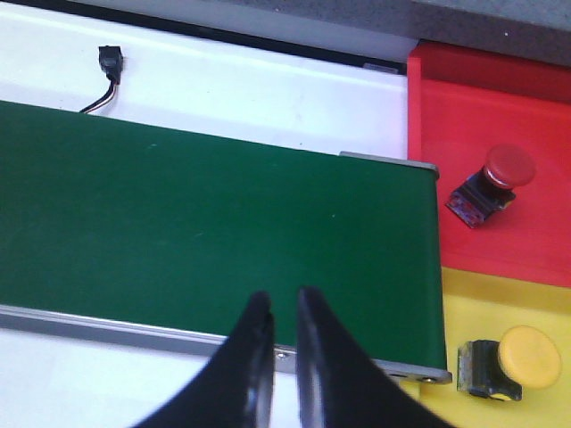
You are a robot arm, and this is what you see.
In image coordinates, the gripper lies on the following side of the red button at pixel [510, 167]: left.
Vertical direction in the photo, the yellow tray at pixel [484, 305] to the red button at pixel [510, 167]: up.
The sideways direction that takes the gripper away from the yellow tray at pixel [484, 305] is left.
